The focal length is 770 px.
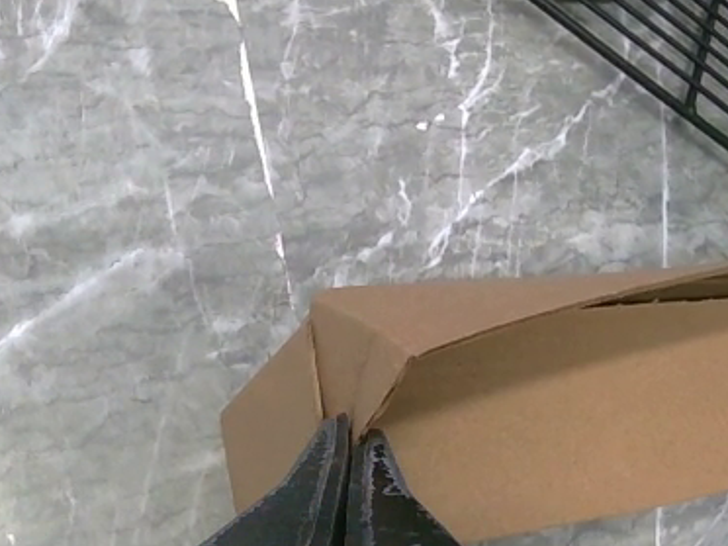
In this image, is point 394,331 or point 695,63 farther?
point 695,63

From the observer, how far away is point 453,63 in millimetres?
334

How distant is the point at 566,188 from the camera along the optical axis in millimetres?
333

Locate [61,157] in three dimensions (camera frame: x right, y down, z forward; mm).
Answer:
(-97, -36, 252)

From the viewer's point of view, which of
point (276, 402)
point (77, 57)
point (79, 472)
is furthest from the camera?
point (77, 57)

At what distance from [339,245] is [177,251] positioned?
0.058m

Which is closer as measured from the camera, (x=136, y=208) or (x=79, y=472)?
(x=79, y=472)

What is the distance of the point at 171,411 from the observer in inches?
9.22

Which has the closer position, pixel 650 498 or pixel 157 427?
pixel 650 498

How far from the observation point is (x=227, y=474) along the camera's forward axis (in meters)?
0.228

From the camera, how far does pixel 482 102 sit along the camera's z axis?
0.333 metres

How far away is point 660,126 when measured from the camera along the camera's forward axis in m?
0.373

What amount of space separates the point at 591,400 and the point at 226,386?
0.116 meters

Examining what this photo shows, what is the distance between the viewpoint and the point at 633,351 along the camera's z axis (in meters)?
0.194

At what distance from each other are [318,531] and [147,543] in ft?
0.482

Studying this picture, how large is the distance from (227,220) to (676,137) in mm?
231

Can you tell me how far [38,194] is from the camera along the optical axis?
24.5cm

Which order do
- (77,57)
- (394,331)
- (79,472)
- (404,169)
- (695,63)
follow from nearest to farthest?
(394,331) → (79,472) → (77,57) → (404,169) → (695,63)

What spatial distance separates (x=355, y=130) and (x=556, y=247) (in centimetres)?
9.6

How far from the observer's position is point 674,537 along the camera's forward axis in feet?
0.942

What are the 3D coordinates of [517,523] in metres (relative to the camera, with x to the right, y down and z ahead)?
(0.036, 0.059, 0.175)

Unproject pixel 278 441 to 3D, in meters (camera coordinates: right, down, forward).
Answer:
(-0.021, 0.041, 0.185)

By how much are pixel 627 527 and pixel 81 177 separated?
23.1cm
